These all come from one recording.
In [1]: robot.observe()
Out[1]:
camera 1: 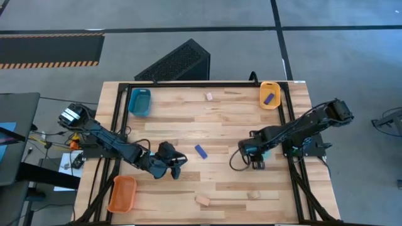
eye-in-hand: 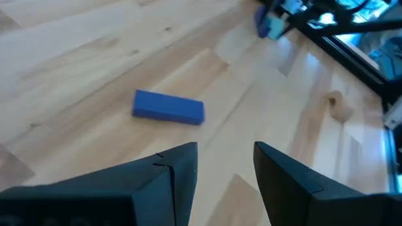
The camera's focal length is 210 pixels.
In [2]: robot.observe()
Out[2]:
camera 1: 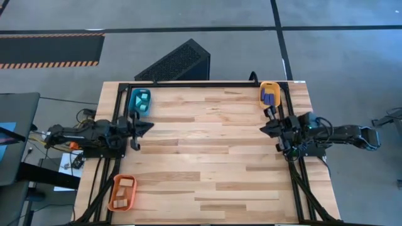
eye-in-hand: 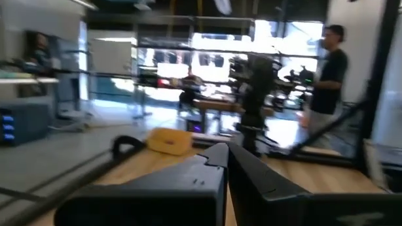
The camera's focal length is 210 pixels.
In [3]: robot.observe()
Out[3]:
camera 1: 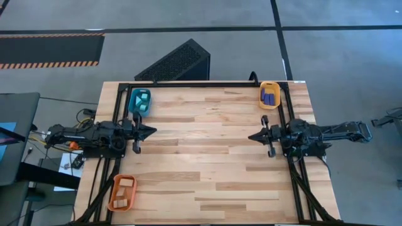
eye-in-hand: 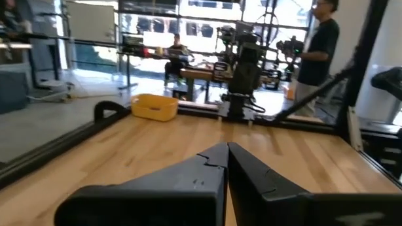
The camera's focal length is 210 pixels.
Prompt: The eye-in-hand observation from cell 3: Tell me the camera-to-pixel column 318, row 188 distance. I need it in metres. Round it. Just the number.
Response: 0.42

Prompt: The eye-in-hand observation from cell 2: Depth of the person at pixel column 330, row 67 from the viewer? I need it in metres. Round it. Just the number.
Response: 2.16

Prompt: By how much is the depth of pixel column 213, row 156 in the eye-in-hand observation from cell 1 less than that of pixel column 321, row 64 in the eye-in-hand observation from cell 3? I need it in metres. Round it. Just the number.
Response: 1.91

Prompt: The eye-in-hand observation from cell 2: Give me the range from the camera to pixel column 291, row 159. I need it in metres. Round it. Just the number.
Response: 0.73

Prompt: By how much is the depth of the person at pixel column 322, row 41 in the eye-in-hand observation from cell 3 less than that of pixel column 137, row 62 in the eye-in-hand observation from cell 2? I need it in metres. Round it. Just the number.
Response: 2.41

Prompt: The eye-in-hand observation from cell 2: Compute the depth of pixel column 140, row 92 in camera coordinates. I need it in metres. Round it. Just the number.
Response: 4.56

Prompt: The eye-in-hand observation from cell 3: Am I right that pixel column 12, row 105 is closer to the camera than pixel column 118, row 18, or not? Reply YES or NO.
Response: YES.

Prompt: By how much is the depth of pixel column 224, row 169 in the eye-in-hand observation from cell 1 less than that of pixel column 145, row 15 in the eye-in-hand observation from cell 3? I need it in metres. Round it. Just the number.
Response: 3.93

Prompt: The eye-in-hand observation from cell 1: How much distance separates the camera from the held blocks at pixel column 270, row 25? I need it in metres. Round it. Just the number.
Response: 0.40

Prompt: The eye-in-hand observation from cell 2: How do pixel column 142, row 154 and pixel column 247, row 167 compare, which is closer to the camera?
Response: pixel column 247, row 167

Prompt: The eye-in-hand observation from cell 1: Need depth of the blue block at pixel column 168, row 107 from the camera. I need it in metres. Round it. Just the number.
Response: 0.22

